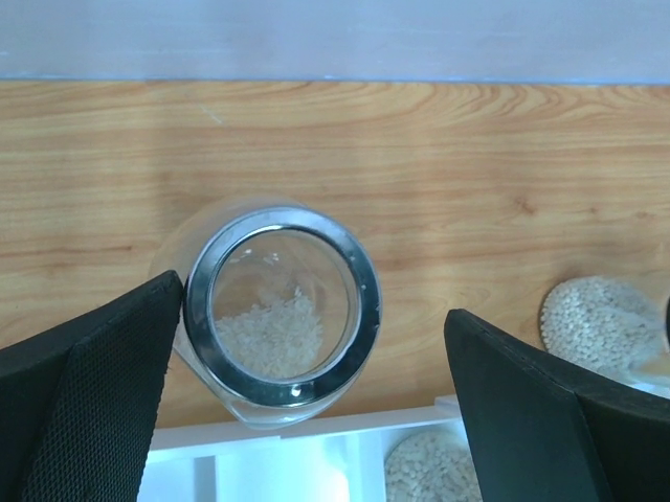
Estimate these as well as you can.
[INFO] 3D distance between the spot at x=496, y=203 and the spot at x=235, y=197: 17 cm
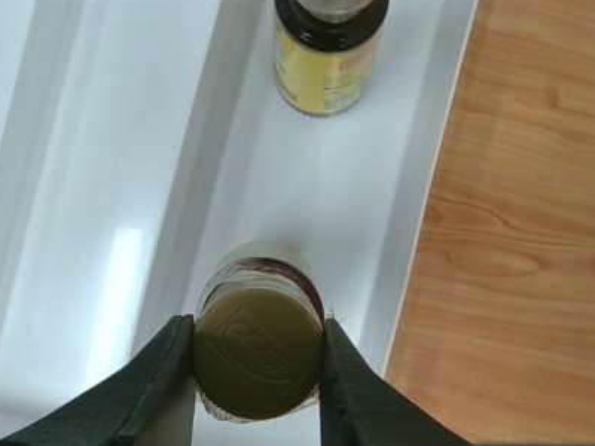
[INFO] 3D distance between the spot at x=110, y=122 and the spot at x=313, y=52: 14 cm
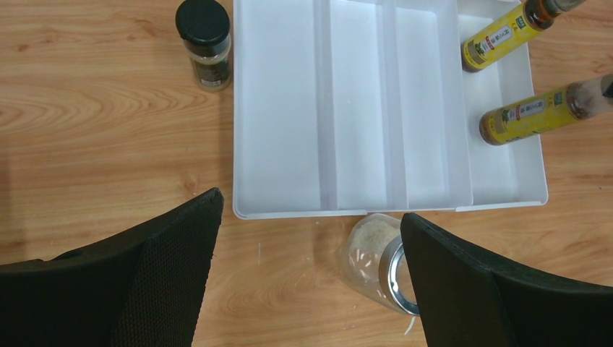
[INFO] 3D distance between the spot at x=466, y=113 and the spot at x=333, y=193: 22 cm
